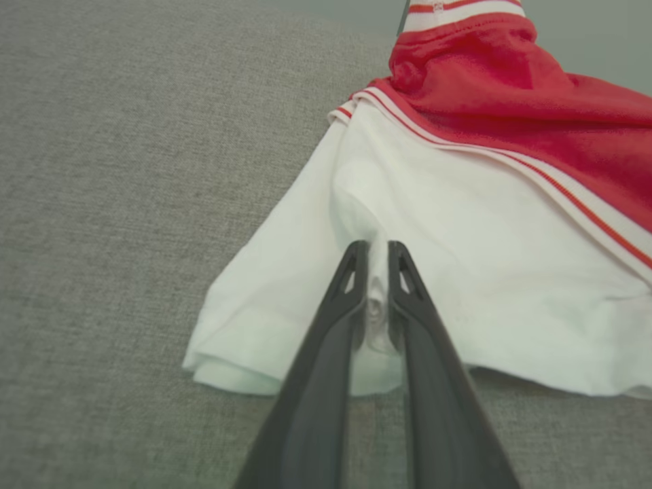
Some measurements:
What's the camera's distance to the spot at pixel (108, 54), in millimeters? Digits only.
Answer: 171
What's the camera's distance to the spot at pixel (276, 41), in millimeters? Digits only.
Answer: 208
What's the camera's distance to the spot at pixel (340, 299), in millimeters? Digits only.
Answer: 80
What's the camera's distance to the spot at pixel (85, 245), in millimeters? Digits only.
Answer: 115
